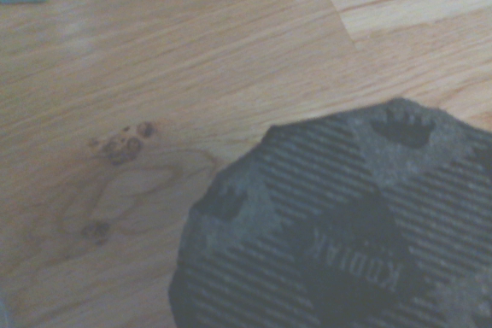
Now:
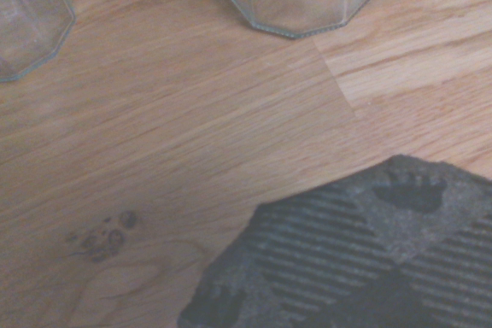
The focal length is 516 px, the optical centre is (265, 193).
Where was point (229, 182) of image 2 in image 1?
[238, 101]
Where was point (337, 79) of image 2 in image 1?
[341, 14]
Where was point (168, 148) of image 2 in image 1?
[183, 68]
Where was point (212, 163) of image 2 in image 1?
[222, 84]
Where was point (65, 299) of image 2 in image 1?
[87, 195]
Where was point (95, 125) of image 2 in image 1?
[115, 46]
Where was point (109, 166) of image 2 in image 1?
[128, 82]
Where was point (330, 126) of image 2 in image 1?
[331, 56]
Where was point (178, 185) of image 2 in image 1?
[192, 102]
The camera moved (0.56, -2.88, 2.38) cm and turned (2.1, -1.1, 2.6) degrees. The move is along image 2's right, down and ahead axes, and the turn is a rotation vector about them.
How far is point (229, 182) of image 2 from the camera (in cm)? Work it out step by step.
Same point in image 1: (238, 101)
Lens distortion: small
Corrected for the turn = (238, 101) rotated by (-2.1, 1.1, -2.6) degrees = (244, 122)
Disparity in y = 122 - 182 = -60 px
Pixels from centre = 122 - 193 = -71 px
Depth = (focal length * move down - pixels from centre * move ahead) / disparity = (516 * (-2.88) - (-71) * 2.38) / (-60) = (-1486.08 - (-168.98)) / (-60) = -1317.1 / (-60) = 22.0 cm
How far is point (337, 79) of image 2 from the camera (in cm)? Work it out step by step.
Same point in image 1: (341, 14)
Lens distortion: small
Corrected for the turn = (341, 14) rotated by (-2.1, 1.1, -2.6) degrees = (342, 31)
Disparity in y = 31 - 79 = -48 px
Pixels from centre = 31 - 193 = -162 px
Depth = (focal length * move down - pixels from centre * move ahead) / disparity = (516 * (-2.88) - (-162) * 2.38) / (-48) = (-1486.08 - (-385.56)) / (-48) = -1100.52 / (-48) = 22.9 cm
